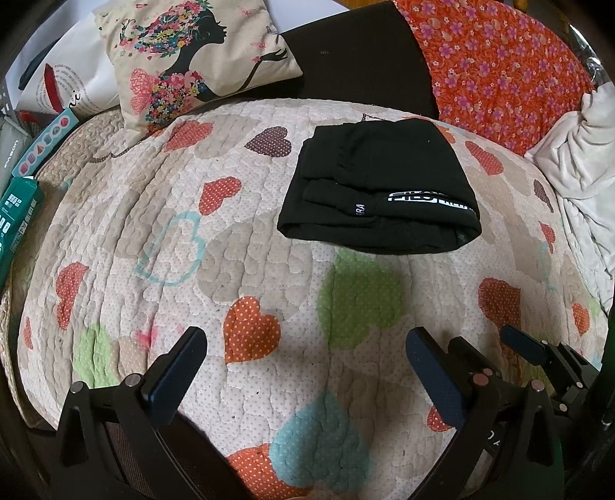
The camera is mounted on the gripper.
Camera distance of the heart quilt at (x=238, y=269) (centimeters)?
22.3cm
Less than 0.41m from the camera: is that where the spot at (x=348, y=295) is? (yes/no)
yes
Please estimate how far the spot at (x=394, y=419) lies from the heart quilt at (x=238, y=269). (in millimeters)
195mm
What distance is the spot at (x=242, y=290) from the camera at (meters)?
0.213m
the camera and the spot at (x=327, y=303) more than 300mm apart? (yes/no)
no
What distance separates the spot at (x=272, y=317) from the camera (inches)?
7.8in
